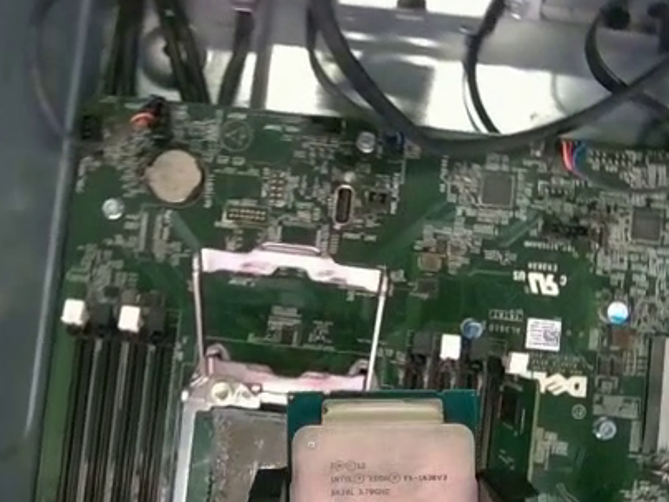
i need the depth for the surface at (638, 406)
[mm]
245 millimetres

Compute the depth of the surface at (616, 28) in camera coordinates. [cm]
26.8 centimetres

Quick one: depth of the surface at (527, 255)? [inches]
9.8 inches

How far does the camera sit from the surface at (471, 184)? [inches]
9.9 inches

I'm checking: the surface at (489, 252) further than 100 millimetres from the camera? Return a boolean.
true

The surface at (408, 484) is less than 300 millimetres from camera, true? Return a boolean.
true

